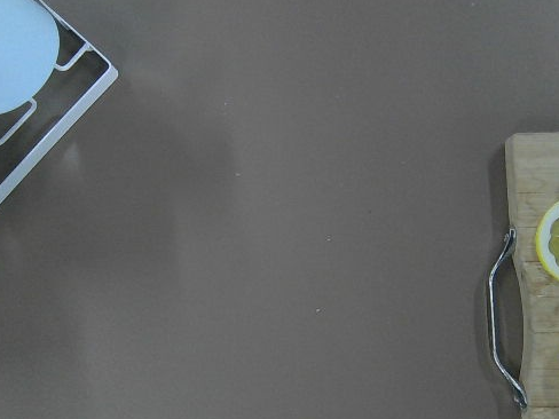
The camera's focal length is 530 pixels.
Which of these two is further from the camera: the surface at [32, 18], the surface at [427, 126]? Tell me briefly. The farther one is the surface at [427, 126].
